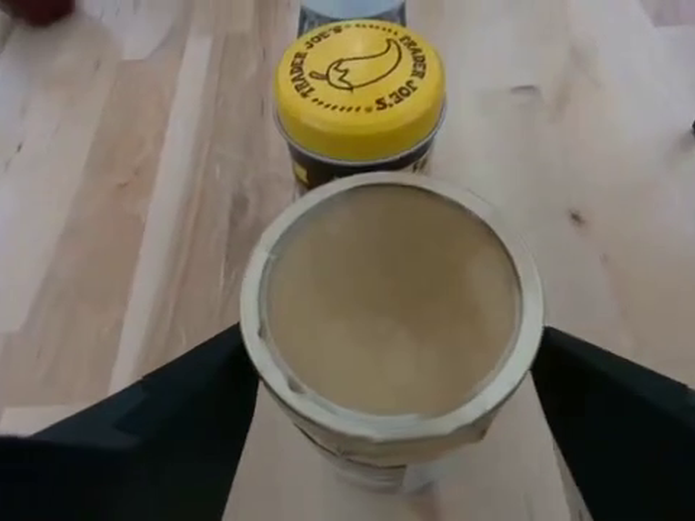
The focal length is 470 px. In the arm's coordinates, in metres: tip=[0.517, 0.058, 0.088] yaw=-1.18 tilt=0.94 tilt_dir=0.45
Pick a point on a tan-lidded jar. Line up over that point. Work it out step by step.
Tan-lidded jar: at (390, 311)
Spot straight below the gripper: (400, 359)
Offset right in the image ≈ -0.002 m
Offset up in the image ≈ 0.012 m
Image right, in the arm's axes = (cos(yaw), sin(yaw)) = (cos(-1.18), sin(-1.18)) = (0.381, -0.925)
Image up, in the arm's axes = (-sin(yaw), cos(yaw)) = (0.925, 0.381)
Move = offset right * image right + offset up * image up = -0.002 * (0.381, -0.925) + 0.012 * (0.925, 0.381) = (0.010, 0.006) m
Target = tip + move = (0.517, 0.058) + (0.010, 0.006) = (0.527, 0.064) m
Length of the move = sqrt(0.010^2 + 0.006^2) = 0.012 m
Already lined up (within 0.02 m)? 0.012 < 0.02, so yes
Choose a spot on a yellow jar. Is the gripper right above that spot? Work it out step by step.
Yellow jar: at (356, 89)
Spot straight below the gripper: (400, 359)
Offset right in the image ≈ -0.009 m
Offset up in the image ≈ 0.063 m
Image right, in the arm's axes = (cos(yaw), sin(yaw)) = (cos(-1.18), sin(-1.18)) = (0.381, -0.925)
Image up, in the arm's axes = (-sin(yaw), cos(yaw)) = (0.925, 0.381)
Move = offset right * image right + offset up * image up = -0.009 * (0.381, -0.925) + 0.063 * (0.925, 0.381) = (0.055, 0.032) m
Target = tip + move = (0.517, 0.058) + (0.055, 0.032) = (0.572, 0.090) m
Length of the move = sqrt(0.055^2 + 0.032^2) = 0.064 m
Lined up (within 0.02 m)? 0.064 >= 0.02, so no
